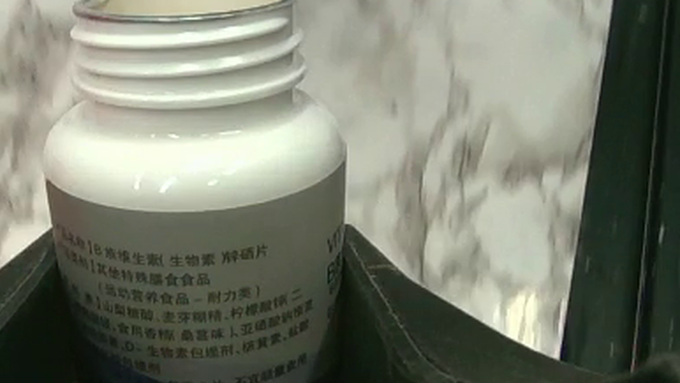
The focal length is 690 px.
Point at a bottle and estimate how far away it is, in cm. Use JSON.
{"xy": [194, 172], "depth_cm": 9.5}
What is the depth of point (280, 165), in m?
0.098
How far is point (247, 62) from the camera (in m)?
0.095
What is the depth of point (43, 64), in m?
0.412
